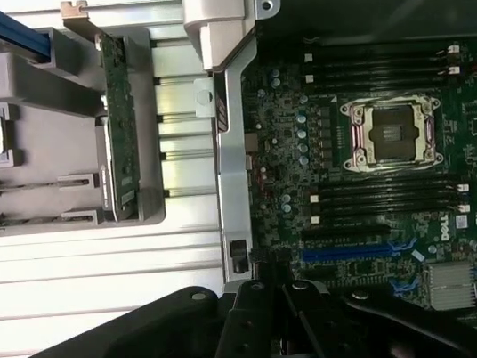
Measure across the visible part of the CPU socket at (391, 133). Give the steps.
Physical size ≈ 8.3 cm
Edges: (351, 136), (433, 130)
Size in the image = √((433 - 351)² + (136 - 130)²) = 82 px
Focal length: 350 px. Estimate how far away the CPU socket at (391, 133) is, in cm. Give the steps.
Distance = focal length · physical size / size in the image = 350 · 8.3 / 82 = 35.4 cm
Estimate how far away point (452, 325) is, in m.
0.086
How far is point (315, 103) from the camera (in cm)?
35.2
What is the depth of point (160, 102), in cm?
37.0
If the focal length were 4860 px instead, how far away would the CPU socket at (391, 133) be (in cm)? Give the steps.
Distance = focal length · physical size / size in the image = 4860 · 8.3 / 82 = 491.9 cm
